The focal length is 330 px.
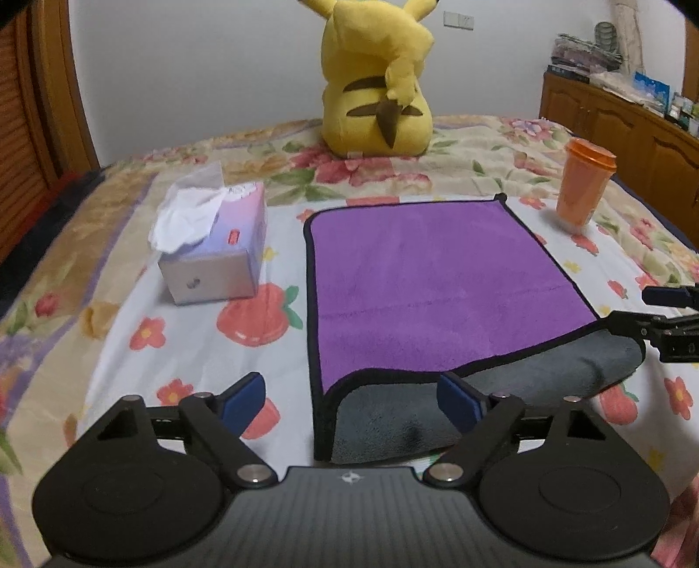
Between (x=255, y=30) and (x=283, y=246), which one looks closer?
(x=283, y=246)

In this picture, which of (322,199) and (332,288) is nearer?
(332,288)

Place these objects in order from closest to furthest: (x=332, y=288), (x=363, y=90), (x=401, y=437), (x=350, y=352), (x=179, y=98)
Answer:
(x=401, y=437) < (x=350, y=352) < (x=332, y=288) < (x=363, y=90) < (x=179, y=98)

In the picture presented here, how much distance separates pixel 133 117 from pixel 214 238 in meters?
1.611

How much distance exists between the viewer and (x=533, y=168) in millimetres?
625

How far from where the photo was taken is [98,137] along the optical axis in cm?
117.4

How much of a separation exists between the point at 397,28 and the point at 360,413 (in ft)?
2.002

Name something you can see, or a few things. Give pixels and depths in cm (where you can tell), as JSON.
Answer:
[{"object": "grey underside", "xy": [510, 379], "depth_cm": 21.3}, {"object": "purple towel", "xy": [437, 280], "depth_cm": 31.4}, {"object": "wooden cabinet", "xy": [612, 131]}, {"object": "yellow plush toy", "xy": [376, 83], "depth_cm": 52.0}, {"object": "tissue box", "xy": [214, 249], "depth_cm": 26.6}]

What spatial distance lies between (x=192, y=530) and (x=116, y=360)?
0.275 m

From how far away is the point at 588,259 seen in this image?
0.352 m

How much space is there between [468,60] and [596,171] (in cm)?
148.1

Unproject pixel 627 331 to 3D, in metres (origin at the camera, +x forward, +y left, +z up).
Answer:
(0.170, -0.196, -0.021)

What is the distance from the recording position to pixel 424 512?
4.8 cm

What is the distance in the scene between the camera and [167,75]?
1084mm

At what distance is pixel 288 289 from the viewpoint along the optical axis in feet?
1.015

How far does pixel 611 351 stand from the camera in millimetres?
219

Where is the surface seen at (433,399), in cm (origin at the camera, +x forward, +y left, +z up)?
(19.7, -5.1, -6.2)

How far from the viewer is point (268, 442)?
7.87 inches
